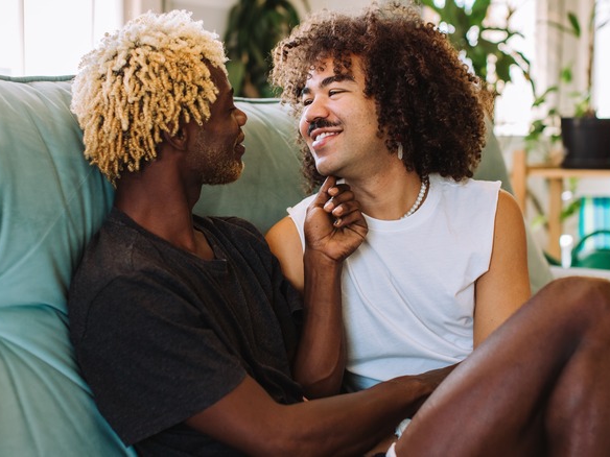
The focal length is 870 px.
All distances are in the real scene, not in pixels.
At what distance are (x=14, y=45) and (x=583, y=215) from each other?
348cm

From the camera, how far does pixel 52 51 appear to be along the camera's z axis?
2.35m

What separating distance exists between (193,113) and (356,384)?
591 millimetres

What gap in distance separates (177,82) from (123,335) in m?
0.37

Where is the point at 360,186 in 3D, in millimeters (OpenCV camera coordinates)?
(100, -76, 1559)

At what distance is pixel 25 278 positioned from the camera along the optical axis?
3.87 feet

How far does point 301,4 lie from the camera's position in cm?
349

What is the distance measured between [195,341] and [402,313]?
0.53m

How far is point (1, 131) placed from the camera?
4.01 ft

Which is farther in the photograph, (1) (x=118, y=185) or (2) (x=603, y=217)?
(2) (x=603, y=217)

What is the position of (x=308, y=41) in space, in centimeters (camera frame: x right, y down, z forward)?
(1, -34, 158)

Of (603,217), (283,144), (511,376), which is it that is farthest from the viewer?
(603,217)

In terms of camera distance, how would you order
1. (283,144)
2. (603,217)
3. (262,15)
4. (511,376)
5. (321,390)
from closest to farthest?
(511,376)
(321,390)
(283,144)
(262,15)
(603,217)

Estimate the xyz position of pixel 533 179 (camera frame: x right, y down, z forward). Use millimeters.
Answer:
(1257, -268, 4818)

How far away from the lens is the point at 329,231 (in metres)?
1.47

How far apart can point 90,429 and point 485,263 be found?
28.6 inches

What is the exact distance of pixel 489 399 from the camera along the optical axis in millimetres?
1155

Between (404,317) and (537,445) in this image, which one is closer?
(537,445)

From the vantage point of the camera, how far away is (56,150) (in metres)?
1.28

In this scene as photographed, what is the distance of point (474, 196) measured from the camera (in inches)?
62.1

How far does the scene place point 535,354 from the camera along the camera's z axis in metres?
1.15

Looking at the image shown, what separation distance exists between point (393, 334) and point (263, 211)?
1.12 ft

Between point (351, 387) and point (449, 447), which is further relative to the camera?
point (351, 387)
